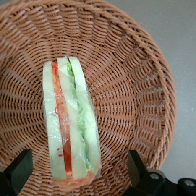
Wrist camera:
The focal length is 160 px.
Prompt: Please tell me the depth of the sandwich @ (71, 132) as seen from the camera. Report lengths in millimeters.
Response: approximately 152 mm

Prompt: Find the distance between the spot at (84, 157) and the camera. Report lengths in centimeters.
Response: approximately 14.4 cm

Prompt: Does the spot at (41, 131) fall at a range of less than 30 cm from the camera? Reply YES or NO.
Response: YES

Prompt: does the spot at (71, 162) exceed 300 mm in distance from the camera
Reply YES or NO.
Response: NO

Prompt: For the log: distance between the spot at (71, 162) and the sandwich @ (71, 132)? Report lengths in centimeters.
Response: approximately 2.6 cm

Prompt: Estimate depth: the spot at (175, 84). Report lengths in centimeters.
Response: approximately 26.5 cm

